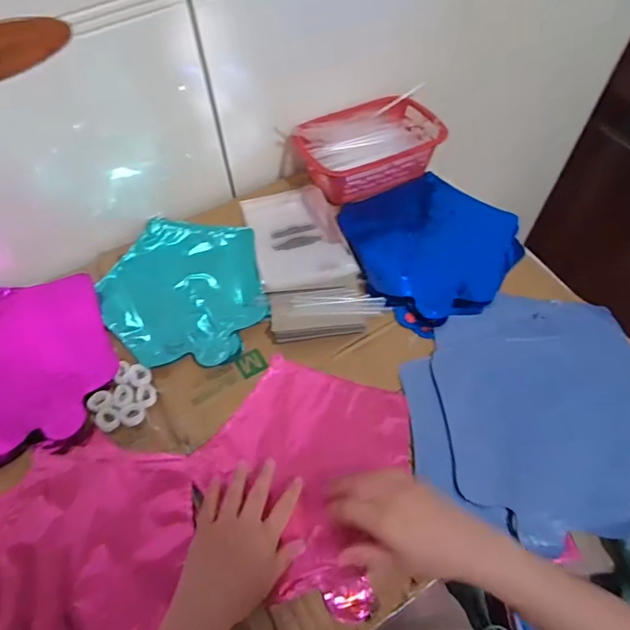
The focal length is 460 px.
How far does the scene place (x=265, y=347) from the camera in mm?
563

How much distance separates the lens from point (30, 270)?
2.104 feet

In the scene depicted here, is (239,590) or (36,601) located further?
(36,601)

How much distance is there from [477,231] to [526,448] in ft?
1.007

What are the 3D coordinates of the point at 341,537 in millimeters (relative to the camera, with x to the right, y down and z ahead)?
(26, 215, 442)

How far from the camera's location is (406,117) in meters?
0.739

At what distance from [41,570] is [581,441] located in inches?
22.44

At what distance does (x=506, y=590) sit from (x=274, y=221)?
0.514 metres

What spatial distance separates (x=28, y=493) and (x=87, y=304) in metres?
0.295

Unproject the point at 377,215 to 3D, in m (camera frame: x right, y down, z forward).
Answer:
(0.094, -0.148, 0.684)

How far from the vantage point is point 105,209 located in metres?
0.666

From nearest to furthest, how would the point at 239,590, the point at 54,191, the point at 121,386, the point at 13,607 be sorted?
the point at 239,590 < the point at 13,607 < the point at 121,386 < the point at 54,191

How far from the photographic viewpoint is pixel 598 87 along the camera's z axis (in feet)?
3.488

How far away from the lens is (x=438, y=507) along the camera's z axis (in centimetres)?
39.2

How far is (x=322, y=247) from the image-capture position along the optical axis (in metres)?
0.635

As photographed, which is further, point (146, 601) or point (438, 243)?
point (438, 243)

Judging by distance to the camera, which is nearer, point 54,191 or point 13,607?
point 13,607

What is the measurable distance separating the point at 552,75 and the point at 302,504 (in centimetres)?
118.8

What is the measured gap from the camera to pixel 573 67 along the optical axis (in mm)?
1085

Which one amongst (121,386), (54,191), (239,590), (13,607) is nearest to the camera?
(239,590)

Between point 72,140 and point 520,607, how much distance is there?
0.706 metres

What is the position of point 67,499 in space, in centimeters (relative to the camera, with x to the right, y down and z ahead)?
(-25.1, 18.6, 46.4)

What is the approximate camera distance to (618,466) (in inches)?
19.72
